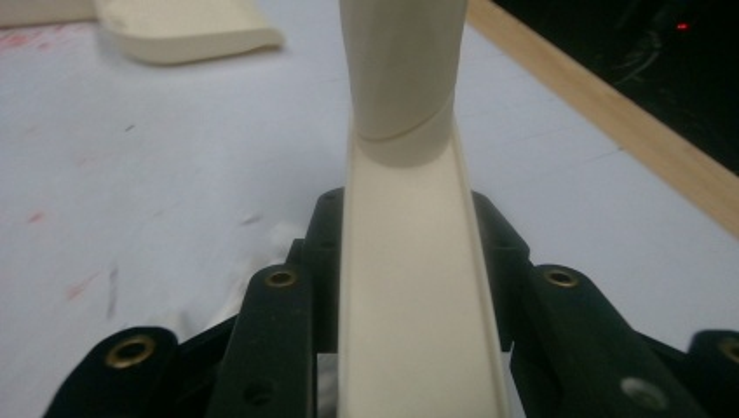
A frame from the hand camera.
the spot at pixel [387, 208] camera range (centimeters) = 8.8
depth at the spot at pixel [527, 140] (centimeters) = 23.7
true distance the spot at pixel [387, 208] to the spot at pixel [675, 122] (centimeters) = 182.8
depth to the spot at pixel [438, 183] (centimeters) = 9.2
